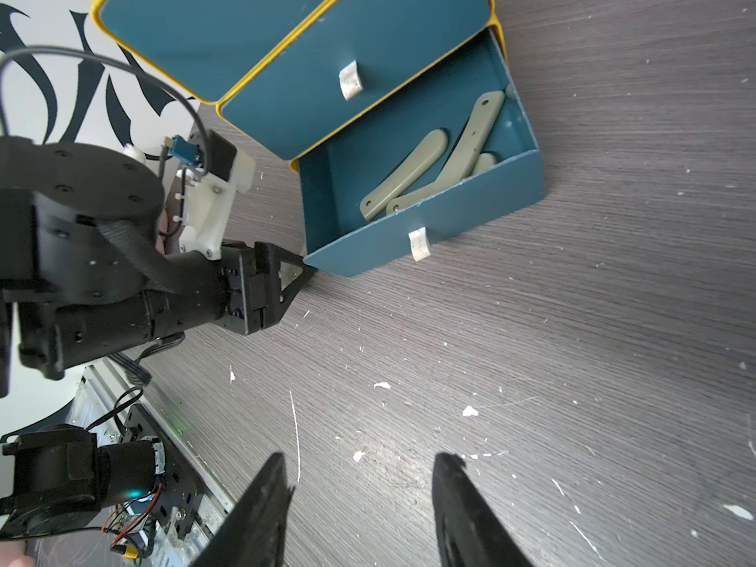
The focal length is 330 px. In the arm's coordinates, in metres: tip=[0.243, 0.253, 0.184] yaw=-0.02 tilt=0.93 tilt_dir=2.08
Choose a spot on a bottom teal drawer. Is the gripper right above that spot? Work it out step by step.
Bottom teal drawer: pixel (350, 164)
Where the gripper would land: (504, 423)
Gap right in the picture ≈ -0.127 m
Gap up in the picture ≈ 0.236 m
Picture right, in the arm's axes = (cos(yaw), sin(yaw)) = (cos(-0.02), sin(-0.02)) = (1.000, -0.020)
Picture up, in the arm's axes = (-sin(yaw), cos(yaw)) = (0.020, 1.000)
Move = gap right * picture right + gap up * picture up = -0.127 * (1.000, -0.020) + 0.236 * (0.020, 1.000) = (-0.122, 0.239) m
Target = tip + move = (0.243, 0.253) + (-0.122, 0.239) = (0.121, 0.492) m
Length of the move = sqrt((-0.122)^2 + 0.239^2) = 0.268 m
Lined up (within 0.02 m)? 0.268 >= 0.02, so no
